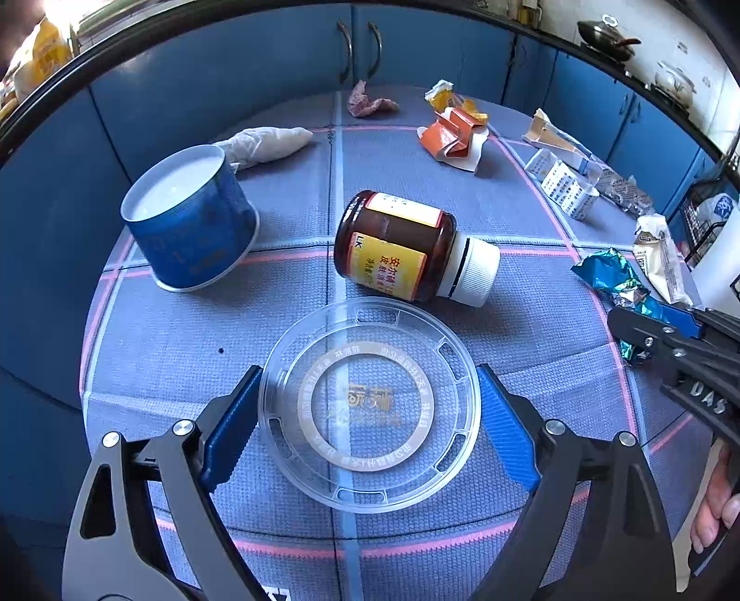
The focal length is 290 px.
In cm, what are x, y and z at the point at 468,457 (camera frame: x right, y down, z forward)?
(4.2, 6.8, 10.1)

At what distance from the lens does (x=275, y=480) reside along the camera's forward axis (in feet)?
0.31

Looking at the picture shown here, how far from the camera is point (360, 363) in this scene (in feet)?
0.41

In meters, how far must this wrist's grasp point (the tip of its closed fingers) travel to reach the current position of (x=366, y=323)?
0.02

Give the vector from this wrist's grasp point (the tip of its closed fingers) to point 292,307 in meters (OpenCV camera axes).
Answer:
(-0.038, -0.029, 0.008)

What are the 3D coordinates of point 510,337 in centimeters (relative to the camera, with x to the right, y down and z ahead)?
(7.2, 2.1, 13.1)

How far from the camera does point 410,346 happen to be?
5.01 inches

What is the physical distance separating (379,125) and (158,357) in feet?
0.88

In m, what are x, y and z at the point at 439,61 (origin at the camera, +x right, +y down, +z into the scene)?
(0.156, -0.524, 0.461)

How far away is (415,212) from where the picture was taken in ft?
0.37

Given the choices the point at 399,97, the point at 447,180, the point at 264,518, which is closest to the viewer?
the point at 264,518

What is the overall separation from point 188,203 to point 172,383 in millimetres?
89

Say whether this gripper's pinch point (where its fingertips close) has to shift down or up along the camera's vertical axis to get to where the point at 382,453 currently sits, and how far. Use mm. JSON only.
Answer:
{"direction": "down", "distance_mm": 29}

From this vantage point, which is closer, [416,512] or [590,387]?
[416,512]

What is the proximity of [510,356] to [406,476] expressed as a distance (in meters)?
0.07

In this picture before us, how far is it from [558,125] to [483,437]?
1433 millimetres

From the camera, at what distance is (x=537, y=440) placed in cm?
6.4

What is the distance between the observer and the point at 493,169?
213 mm

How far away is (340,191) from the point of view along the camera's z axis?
18.8cm

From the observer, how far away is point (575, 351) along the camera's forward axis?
12.6 centimetres

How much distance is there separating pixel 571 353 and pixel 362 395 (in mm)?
114

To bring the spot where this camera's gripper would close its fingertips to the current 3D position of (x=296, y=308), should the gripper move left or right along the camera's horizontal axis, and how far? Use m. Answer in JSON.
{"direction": "left", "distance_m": 0.036}

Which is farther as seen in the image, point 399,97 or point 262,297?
point 399,97

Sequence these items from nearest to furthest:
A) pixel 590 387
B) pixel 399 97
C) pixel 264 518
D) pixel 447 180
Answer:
pixel 264 518 → pixel 590 387 → pixel 447 180 → pixel 399 97

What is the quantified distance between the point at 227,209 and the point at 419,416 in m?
0.14

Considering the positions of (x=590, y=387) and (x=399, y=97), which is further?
(x=399, y=97)

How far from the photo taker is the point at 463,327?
13.4 cm
